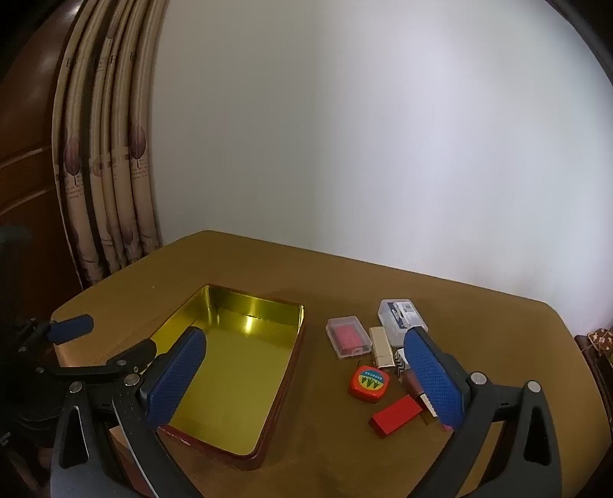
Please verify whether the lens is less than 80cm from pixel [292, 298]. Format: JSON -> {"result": true}
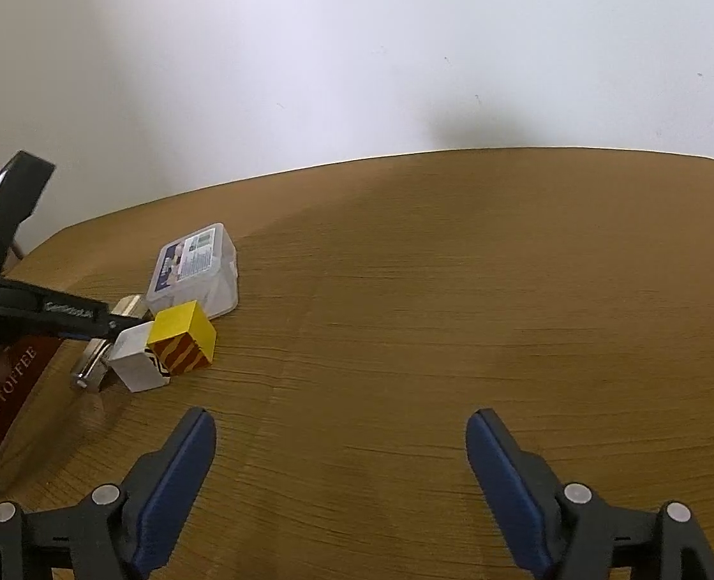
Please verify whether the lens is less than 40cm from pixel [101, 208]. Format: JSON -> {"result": false}
